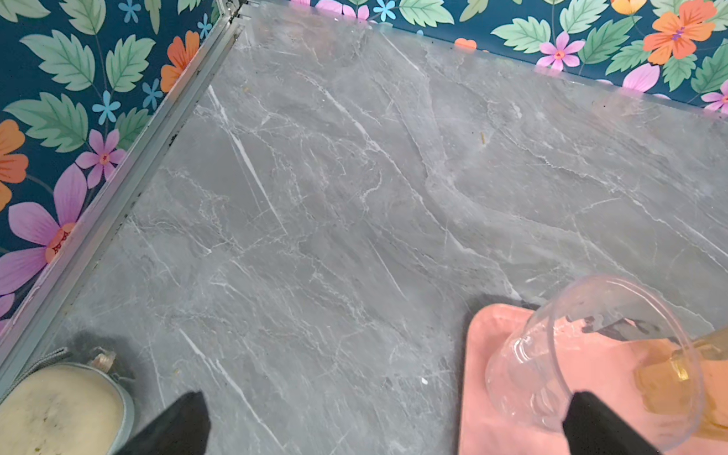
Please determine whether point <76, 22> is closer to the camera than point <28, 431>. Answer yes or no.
no
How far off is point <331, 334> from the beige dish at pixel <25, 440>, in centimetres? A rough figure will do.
about 19 centimetres
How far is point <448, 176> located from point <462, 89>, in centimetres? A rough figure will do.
about 13 centimetres
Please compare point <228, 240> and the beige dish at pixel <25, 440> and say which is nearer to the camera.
the beige dish at pixel <25, 440>
